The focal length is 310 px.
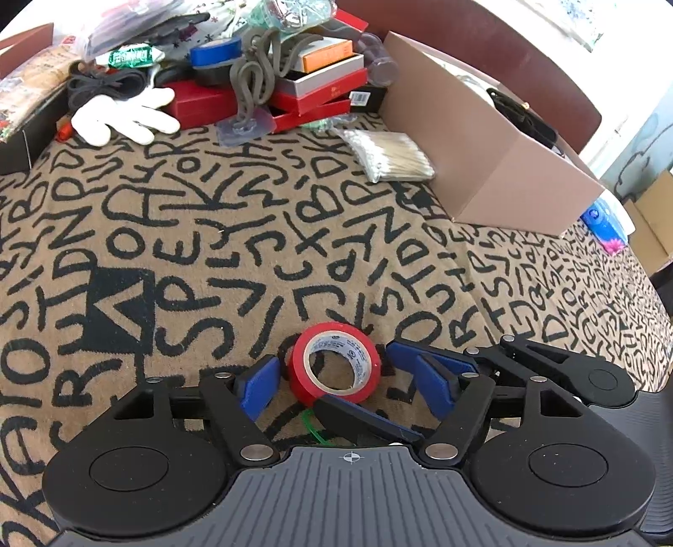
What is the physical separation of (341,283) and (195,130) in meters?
0.21

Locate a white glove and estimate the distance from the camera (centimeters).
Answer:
(125, 115), 21.8 centimeters

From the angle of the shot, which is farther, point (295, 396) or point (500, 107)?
point (500, 107)

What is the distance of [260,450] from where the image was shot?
61mm

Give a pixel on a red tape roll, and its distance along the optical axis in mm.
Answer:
(336, 362), 174 mm

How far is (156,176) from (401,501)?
0.26m

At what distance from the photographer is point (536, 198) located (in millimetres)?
305

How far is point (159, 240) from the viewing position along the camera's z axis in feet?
0.58

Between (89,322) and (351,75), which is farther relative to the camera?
(351,75)

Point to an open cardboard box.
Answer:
(496, 168)

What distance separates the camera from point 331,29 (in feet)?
0.91

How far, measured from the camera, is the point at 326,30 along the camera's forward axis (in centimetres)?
27.9

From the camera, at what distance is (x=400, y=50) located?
0.34m

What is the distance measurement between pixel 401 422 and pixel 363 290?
3.61 inches

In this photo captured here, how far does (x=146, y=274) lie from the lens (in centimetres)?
15.9

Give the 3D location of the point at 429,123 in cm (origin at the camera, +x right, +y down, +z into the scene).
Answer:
(9.2, -18.4, 31.5)

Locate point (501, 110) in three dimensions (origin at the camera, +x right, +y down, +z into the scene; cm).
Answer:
(23.9, -27.4, 39.5)

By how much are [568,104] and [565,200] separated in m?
0.47

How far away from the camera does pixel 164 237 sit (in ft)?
0.58
